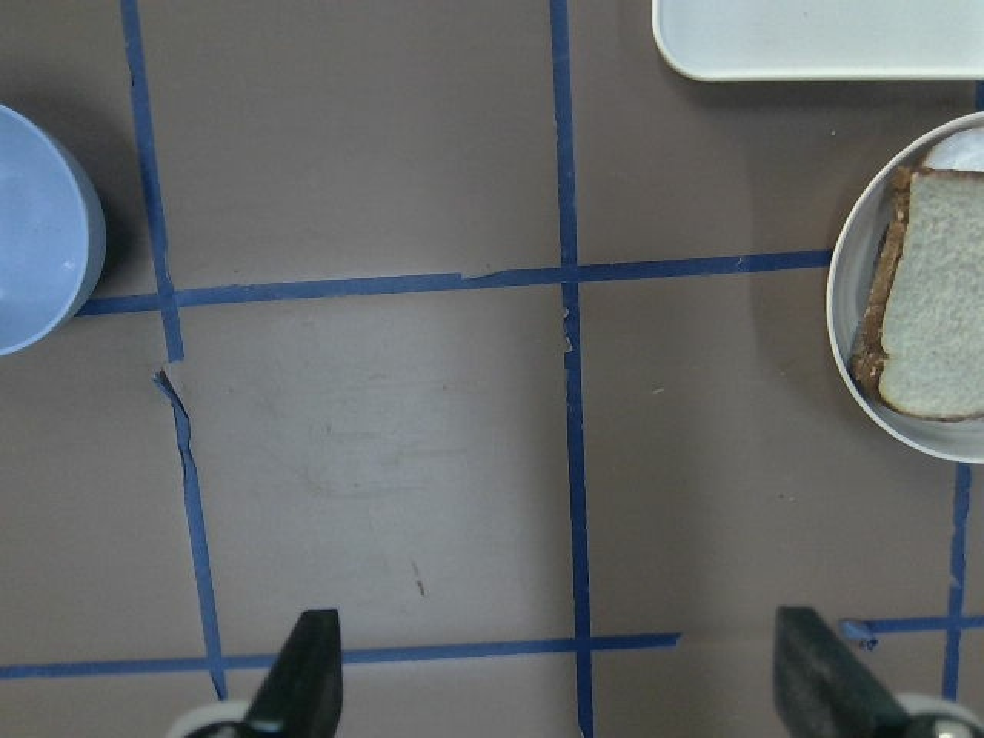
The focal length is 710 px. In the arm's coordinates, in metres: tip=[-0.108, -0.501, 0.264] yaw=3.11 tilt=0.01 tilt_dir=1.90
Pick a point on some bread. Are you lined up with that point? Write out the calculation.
Bread: at (917, 360)
Spot straight below the gripper: (517, 409)
Error right in the picture ≈ 0.223 m
Error up in the picture ≈ 0.028 m
Picture right, in the arm's axes = (cos(yaw), sin(yaw)) = (cos(3.11), sin(3.11)) = (-1.000, 0.032)
Picture up, in the arm's axes = (-sin(yaw), cos(yaw)) = (-0.032, -1.000)
Move = error right · picture right + error up · picture up = 0.223 · (-1.000, 0.032) + 0.028 · (-0.032, -1.000) = (-0.224, -0.021) m
Target = tip + move = (-0.108, -0.501) + (-0.224, -0.021) = (-0.332, -0.522) m
Length of the move = √((-0.224)² + (-0.021)²) = 0.225 m
Lined up (within 0.02 m)? 0.225 ≥ 0.02, so no
